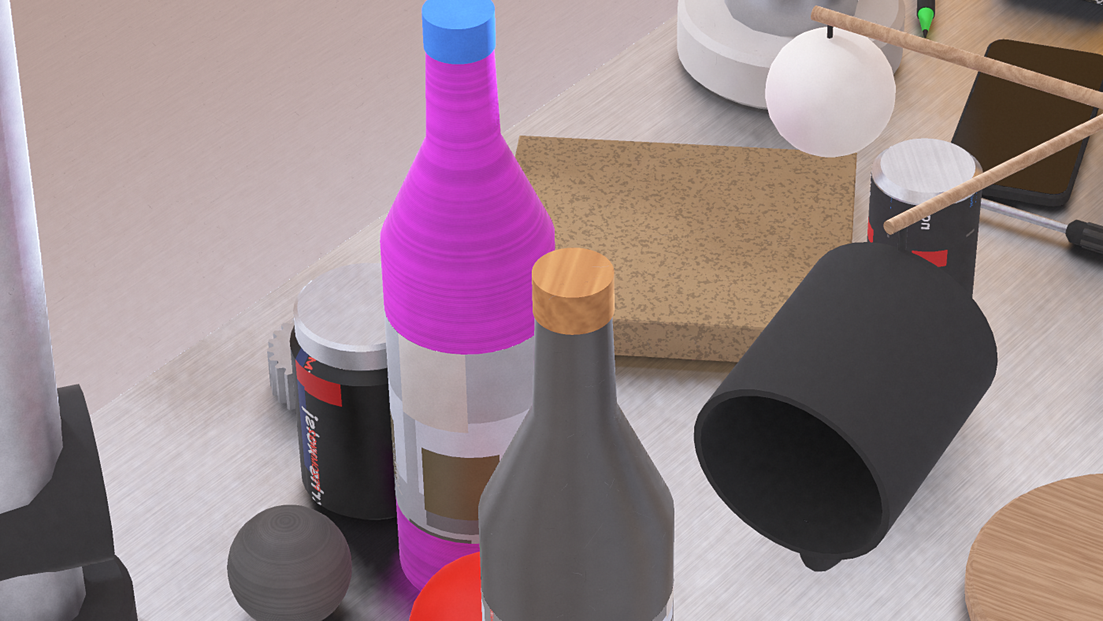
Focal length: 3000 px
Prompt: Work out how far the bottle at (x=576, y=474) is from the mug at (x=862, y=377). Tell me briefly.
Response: Best guess: 0.12 m.

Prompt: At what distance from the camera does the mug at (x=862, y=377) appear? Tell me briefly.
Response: It's 1.07 m away.

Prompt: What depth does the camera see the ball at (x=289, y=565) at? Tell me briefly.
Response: Close to 1.34 m.

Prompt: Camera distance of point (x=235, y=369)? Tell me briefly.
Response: The depth is 1.53 m.

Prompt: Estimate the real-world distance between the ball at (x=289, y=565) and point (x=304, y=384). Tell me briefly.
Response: About 0.10 m apart.

